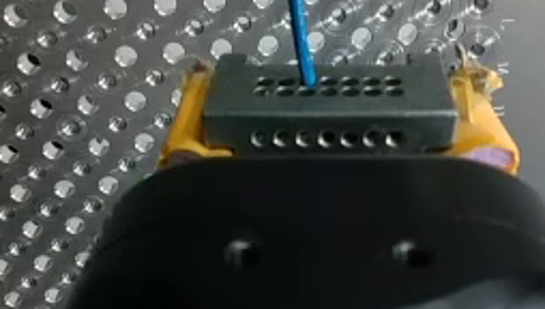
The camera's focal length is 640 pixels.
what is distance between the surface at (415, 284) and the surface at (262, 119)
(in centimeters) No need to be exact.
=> Approx. 6 centimetres
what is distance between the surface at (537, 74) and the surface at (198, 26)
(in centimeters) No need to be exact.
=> Approx. 15 centimetres
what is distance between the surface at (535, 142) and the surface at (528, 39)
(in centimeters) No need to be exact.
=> Approx. 5 centimetres
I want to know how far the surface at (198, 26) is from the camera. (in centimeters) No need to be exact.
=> Approx. 28 centimetres
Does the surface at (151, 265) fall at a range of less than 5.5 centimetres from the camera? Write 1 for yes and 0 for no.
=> 0
